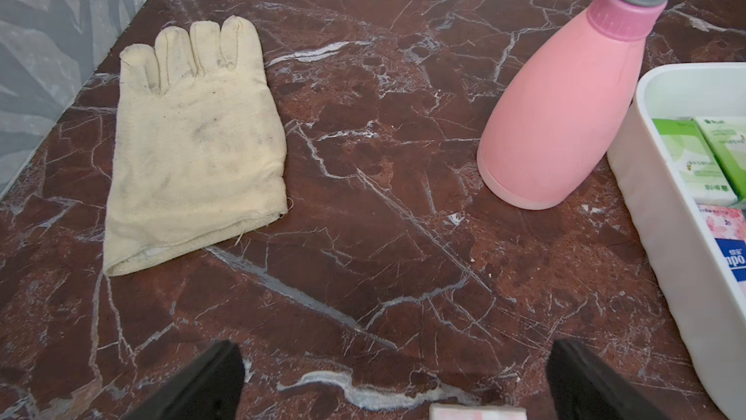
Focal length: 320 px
- To get my fingers lined up with the glove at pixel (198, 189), which way and how far do I move sideways in mm? No need to be exact. Use a full sentence.
- The lateral offset of the glove from the gripper fingertips is 158mm left.
- Which side would I find the pink spray bottle on relative to my fingers, left or right? Use a full sentence.
- In this image, the pink spray bottle sits on the gripper's right.
- Left of the end effector or right of it, where's the pink packet at pixel (725, 219)? Use a full sentence.
- Measured against the claw, the pink packet at pixel (725, 219) lies right.
- Looking through the wrist camera, do I go up or down to face the pink spray bottle head-on? Use a full sentence.
- Pointing the TCP at the pink spray bottle means moving it in the image up.
- How far does the hand have to reach forward to get level with the pink packet at pixel (725, 219) in mm? No need to be exact. Use a full sentence.
- The along-axis distance from the fingertips to the pink packet at pixel (725, 219) works out to 126mm.
